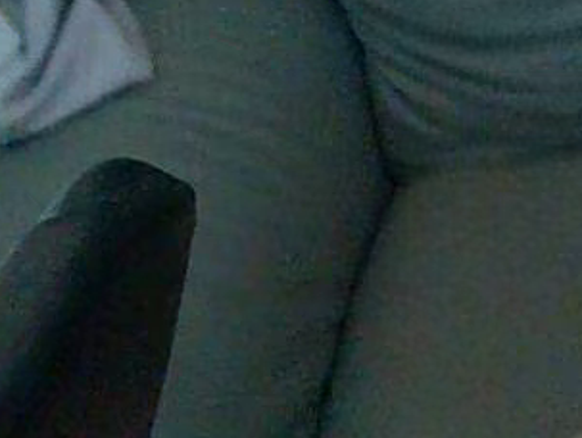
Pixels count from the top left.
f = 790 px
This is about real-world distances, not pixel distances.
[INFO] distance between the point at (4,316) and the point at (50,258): 0.008 m
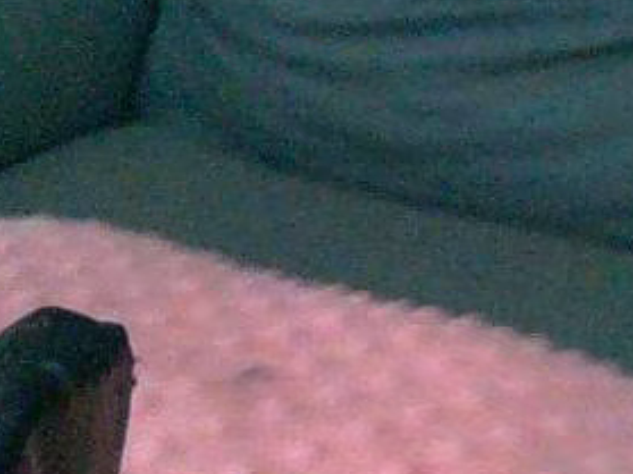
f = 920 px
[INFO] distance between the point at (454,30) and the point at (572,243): 0.144 m
